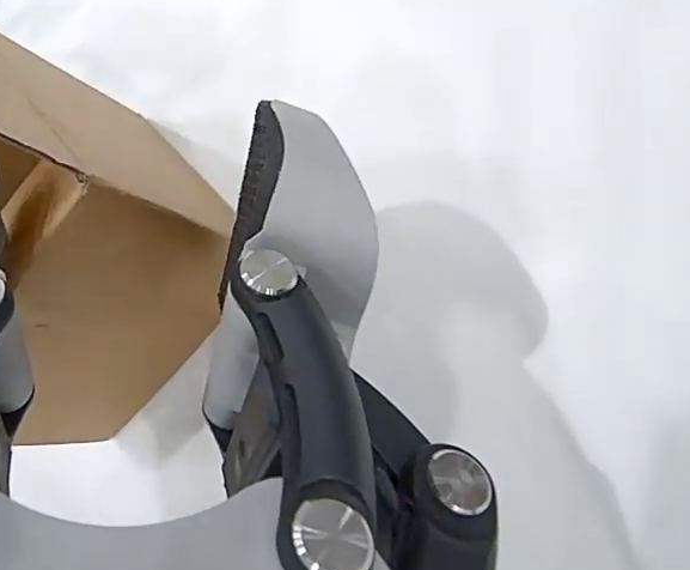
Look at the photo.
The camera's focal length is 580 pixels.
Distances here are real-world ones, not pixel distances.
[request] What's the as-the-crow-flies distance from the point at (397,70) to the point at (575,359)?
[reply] Just about 3.3 in.
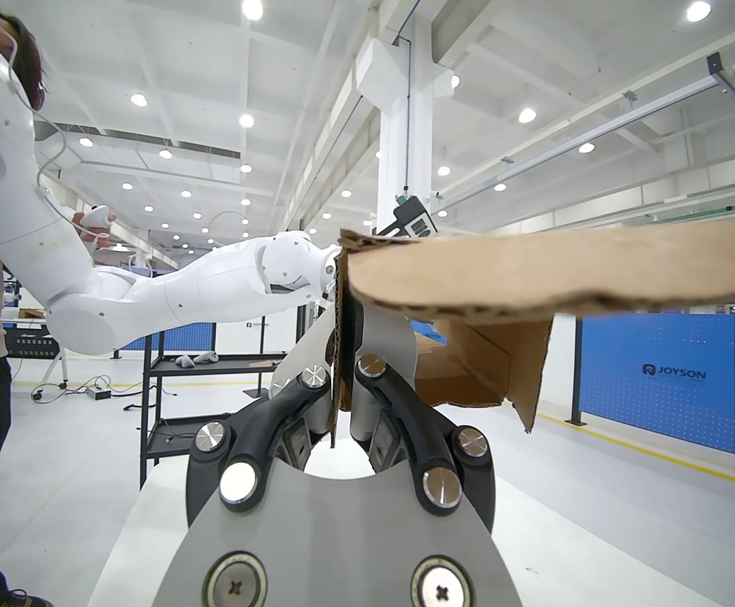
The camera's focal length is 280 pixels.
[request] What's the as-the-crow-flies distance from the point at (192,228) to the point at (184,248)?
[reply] Just about 15.6 in.
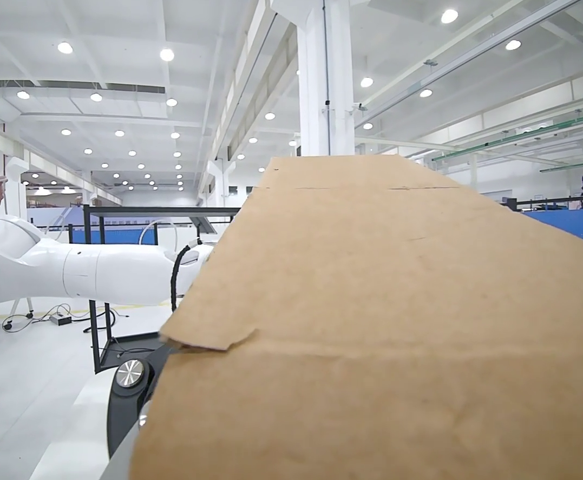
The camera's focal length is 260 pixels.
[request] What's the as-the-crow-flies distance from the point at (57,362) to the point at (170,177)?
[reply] Just about 138.1 in.
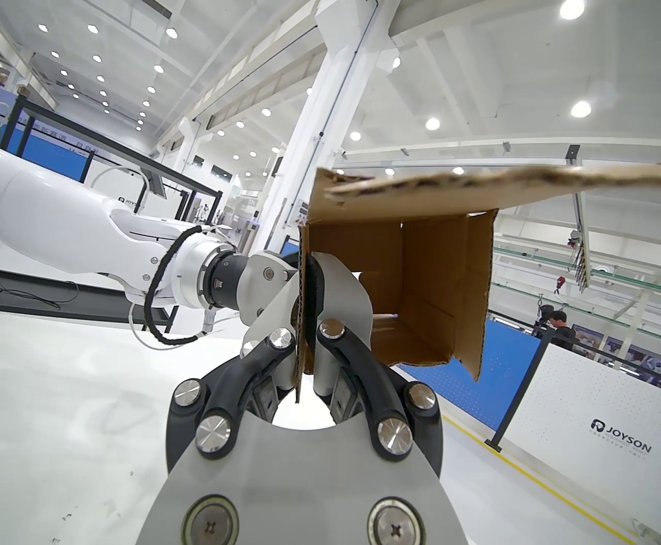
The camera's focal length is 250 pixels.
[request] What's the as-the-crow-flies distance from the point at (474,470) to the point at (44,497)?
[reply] Just about 92.3 in.
